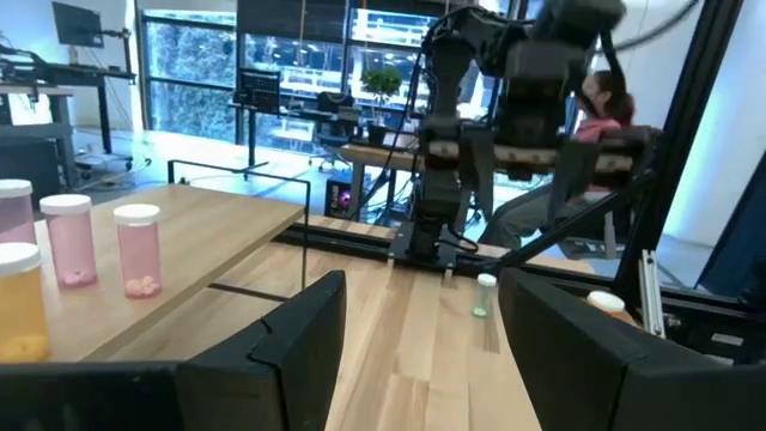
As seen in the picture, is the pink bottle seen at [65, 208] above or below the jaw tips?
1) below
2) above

2) above

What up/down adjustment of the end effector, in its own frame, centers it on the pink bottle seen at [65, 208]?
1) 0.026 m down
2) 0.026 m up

1) 0.026 m down

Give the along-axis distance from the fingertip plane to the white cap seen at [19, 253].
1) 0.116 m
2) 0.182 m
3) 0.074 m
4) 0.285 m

3) 0.074 m

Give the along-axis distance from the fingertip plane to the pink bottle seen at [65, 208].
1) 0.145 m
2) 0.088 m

1) 0.145 m

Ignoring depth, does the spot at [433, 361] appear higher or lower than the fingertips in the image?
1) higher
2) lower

2) lower

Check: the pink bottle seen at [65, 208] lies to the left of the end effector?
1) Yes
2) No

1) Yes

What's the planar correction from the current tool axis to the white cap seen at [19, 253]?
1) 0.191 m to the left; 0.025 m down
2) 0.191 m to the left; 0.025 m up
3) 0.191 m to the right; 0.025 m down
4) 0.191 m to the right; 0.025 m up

1) 0.191 m to the left; 0.025 m down

